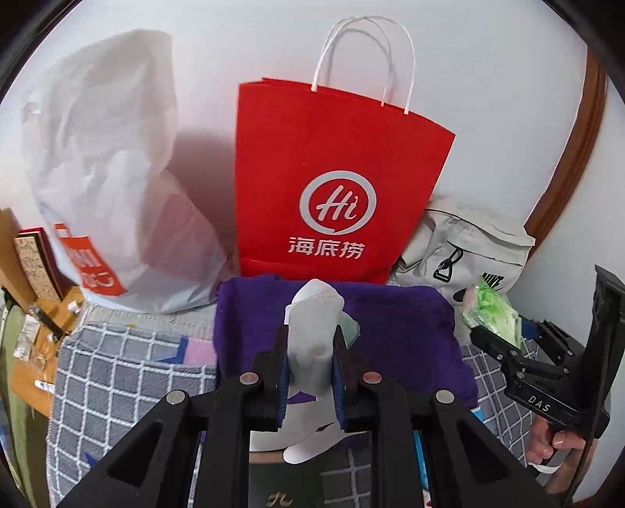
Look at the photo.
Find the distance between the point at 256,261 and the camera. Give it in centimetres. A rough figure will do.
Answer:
32 centimetres
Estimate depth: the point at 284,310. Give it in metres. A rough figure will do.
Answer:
0.32 metres
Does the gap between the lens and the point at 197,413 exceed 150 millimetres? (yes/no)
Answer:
no
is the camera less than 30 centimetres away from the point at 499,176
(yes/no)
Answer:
no
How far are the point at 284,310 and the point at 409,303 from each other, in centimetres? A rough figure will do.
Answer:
19 centimetres
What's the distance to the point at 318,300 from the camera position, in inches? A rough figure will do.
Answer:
5 inches
